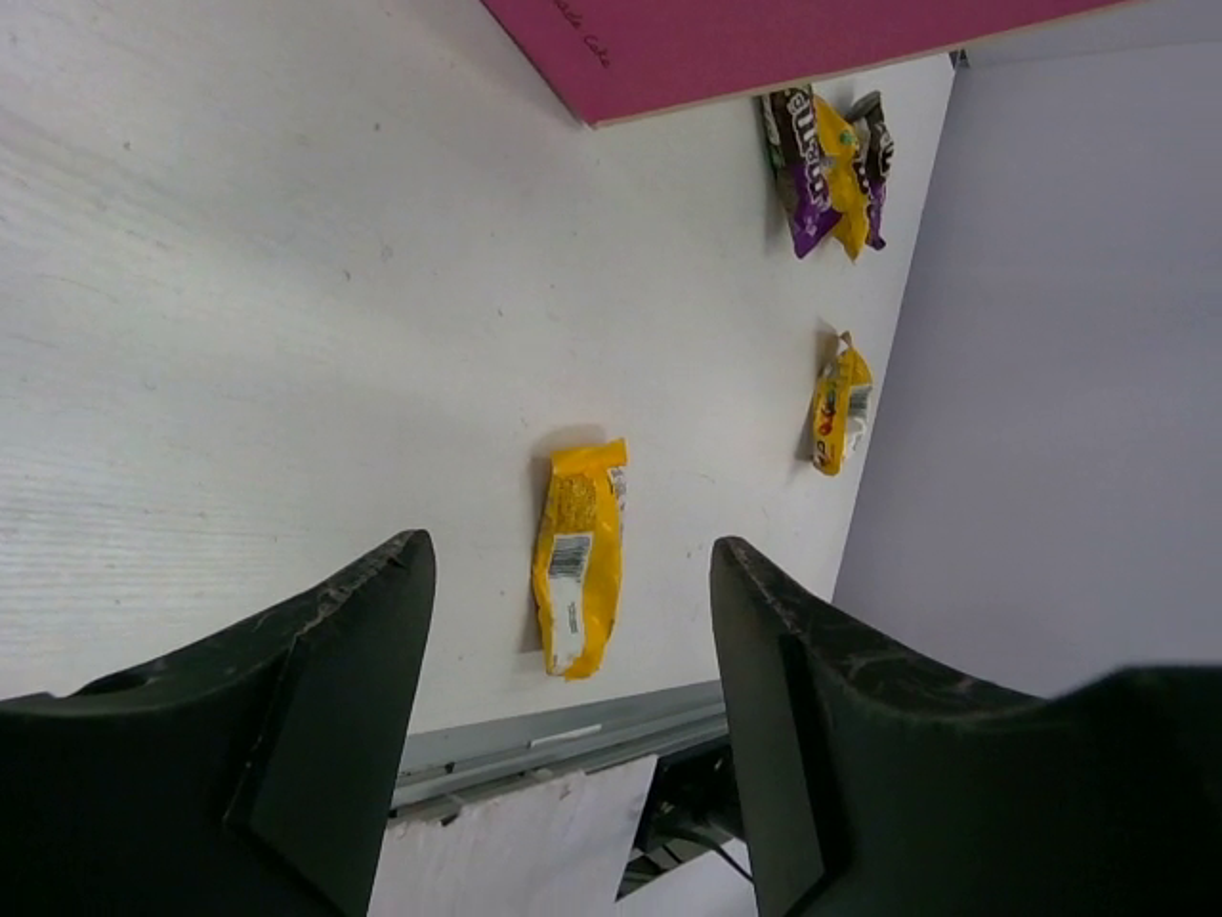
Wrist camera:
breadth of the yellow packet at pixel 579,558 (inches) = 2
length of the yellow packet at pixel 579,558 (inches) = 5
